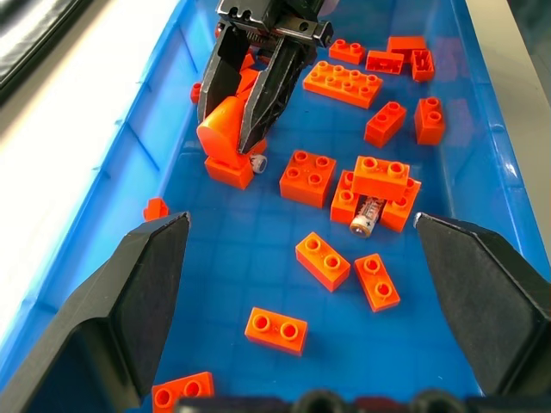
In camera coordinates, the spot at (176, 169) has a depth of 25.4 cm.
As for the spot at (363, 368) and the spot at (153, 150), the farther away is the spot at (153, 150).
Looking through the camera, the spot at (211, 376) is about 17.7 cm away.
